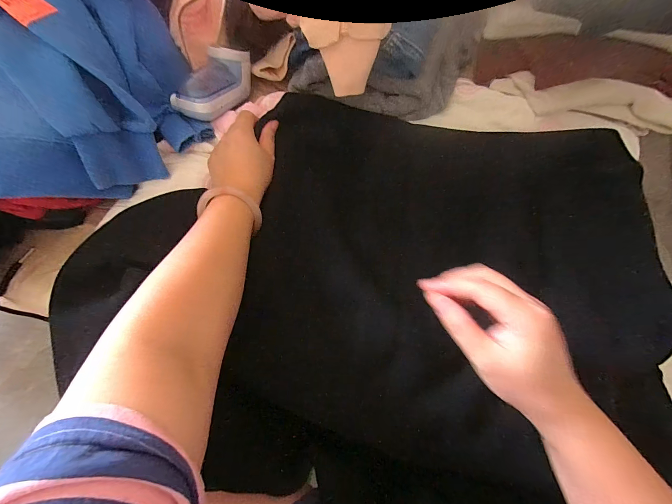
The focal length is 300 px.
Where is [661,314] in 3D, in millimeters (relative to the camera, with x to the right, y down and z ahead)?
(346, 67, 318)

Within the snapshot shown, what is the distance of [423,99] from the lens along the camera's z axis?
1.367ft

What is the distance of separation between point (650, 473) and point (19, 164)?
0.58 metres

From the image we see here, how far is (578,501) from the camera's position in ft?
0.72

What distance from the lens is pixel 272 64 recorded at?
0.43 meters

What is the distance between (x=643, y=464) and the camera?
0.674ft

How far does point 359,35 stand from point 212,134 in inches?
8.71

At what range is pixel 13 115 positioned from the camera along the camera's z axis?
28.5cm

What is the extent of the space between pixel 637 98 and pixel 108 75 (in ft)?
2.06

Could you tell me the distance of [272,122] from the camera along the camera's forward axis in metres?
0.40

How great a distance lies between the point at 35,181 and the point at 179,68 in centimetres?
21.9

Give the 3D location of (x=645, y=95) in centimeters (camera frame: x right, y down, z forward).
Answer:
(38.3, -19.3, 37.0)

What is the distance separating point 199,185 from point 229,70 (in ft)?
0.55

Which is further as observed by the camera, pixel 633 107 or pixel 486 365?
pixel 633 107

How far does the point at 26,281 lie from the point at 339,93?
1.466 feet

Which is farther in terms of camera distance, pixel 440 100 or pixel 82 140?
pixel 440 100

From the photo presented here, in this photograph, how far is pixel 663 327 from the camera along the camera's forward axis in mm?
314

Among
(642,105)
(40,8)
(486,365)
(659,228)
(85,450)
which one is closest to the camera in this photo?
(85,450)

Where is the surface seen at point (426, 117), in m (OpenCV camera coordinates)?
(0.130, -0.193, 0.430)

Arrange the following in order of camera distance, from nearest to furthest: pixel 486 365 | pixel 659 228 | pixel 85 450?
pixel 85 450 < pixel 486 365 < pixel 659 228

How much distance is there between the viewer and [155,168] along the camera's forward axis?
1.216 ft

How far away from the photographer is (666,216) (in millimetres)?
909
